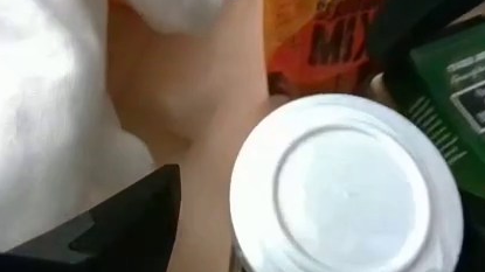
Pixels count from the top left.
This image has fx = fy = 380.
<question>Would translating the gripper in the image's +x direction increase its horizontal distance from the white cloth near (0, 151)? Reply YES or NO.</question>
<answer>YES</answer>
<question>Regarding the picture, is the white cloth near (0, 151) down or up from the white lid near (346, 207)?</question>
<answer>up</answer>
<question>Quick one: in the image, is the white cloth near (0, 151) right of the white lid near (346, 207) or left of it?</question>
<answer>left</answer>
